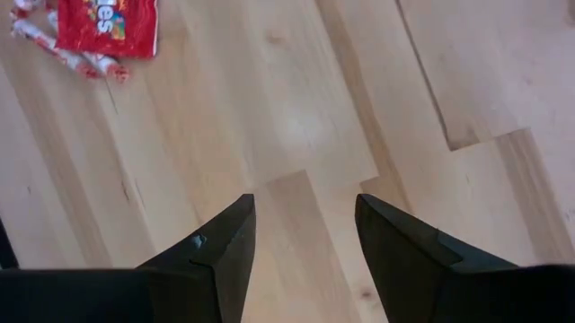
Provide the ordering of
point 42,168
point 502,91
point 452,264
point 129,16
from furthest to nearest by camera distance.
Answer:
point 42,168
point 129,16
point 502,91
point 452,264

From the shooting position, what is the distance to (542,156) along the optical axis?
0.538 ft

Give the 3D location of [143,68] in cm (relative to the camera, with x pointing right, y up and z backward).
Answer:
(-10.6, 6.7, -21.4)

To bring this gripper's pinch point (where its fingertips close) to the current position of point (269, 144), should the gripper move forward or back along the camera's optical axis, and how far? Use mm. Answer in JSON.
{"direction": "forward", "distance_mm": 89}

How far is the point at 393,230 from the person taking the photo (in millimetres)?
79

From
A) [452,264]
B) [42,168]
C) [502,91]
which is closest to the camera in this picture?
[452,264]

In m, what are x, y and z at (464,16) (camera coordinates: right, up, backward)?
(0.102, 0.083, -0.167)

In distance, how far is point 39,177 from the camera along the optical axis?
244 millimetres

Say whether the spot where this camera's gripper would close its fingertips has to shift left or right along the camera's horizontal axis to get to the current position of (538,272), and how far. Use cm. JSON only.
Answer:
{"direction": "right", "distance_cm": 2.6}

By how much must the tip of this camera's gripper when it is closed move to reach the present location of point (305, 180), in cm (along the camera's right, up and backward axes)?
(0.2, 0.5, -8.6)

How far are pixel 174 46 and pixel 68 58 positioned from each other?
0.270 ft

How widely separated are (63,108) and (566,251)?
0.36 meters

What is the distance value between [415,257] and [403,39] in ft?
0.49

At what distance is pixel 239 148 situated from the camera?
20.3 cm

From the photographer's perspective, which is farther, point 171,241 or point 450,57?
point 171,241

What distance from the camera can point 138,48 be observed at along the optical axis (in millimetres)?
207

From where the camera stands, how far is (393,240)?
0.08 meters

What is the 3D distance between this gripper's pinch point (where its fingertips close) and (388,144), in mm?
94

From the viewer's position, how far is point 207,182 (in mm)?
211

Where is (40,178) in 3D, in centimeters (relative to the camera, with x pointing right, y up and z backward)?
(-20.7, -1.5, -24.4)

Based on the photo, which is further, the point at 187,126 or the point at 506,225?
the point at 187,126

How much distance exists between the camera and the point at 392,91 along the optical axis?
0.586 ft

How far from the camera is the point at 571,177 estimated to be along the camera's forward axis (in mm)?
162

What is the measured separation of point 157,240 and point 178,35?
0.504 feet

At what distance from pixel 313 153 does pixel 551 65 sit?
14.1 cm

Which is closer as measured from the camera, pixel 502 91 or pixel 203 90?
pixel 502 91

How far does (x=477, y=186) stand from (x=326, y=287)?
115mm
